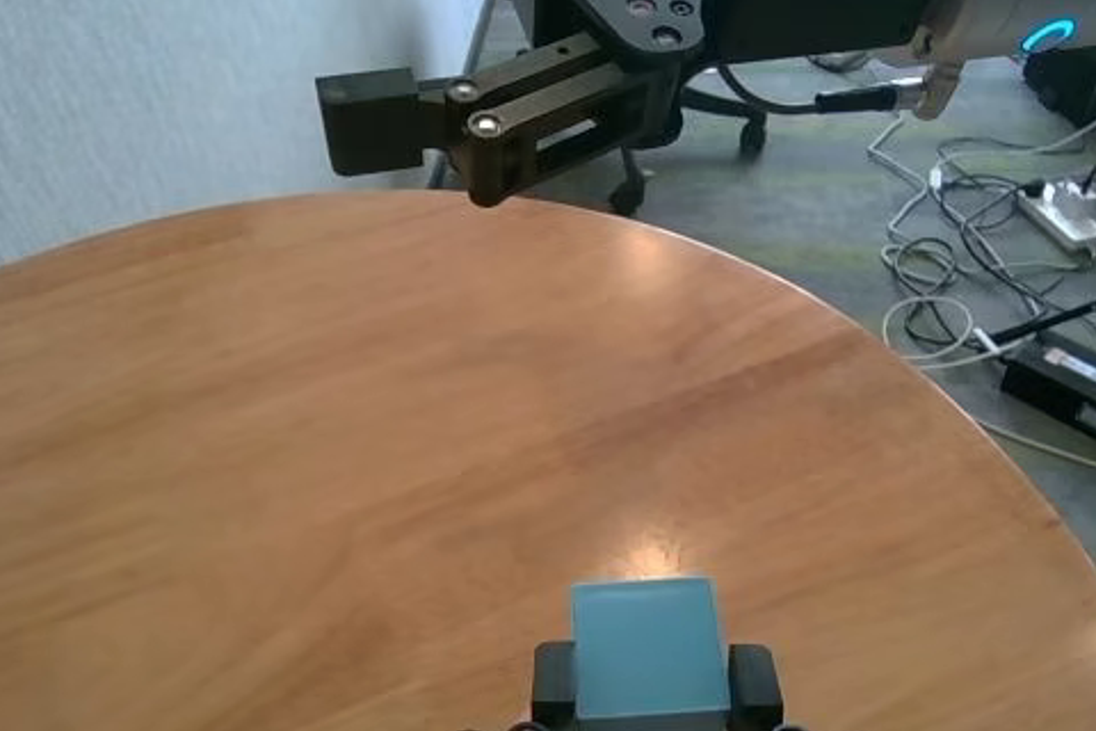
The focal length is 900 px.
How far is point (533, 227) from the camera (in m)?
0.453
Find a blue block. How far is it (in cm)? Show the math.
Location: (649, 645)
Endpoints: (577, 679), (723, 671)
Apparent span = sqrt((723 - 577)^2 + (679 - 671)^2) = 146 px
Real span: about 2.8 cm
Depth = focal length * real span / apparent span = 900 * 2.8 / 146 = 17.3 cm
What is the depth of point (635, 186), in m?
1.736
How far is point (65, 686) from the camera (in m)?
0.293
